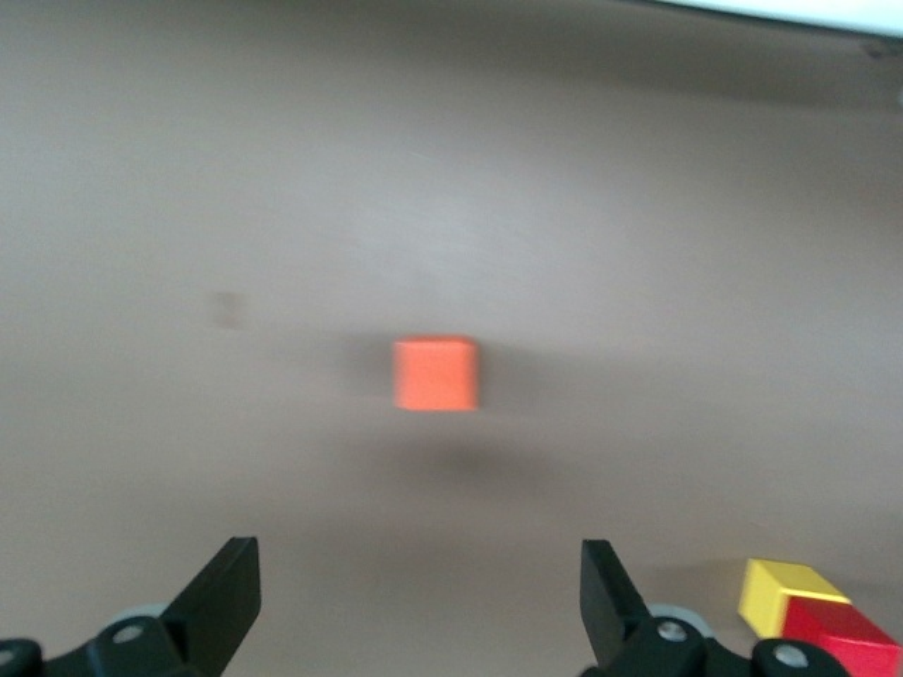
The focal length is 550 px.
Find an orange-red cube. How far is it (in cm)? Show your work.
Pixel: (433, 366)
Opposite edges: (436, 336), (436, 409)
Apparent span = 409 - 336 = 73 px
Physical span ≈ 5.3 cm
Distance from the camera = focal length · physical span / apparent span = 550 · 5.3 / 73 = 39.9 cm
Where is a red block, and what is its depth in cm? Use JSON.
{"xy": [833, 626], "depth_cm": 36.9}
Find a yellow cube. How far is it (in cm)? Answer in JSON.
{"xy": [772, 581], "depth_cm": 41.6}
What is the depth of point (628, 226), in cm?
42.0
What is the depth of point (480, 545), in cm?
45.4
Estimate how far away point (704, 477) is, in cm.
44.1
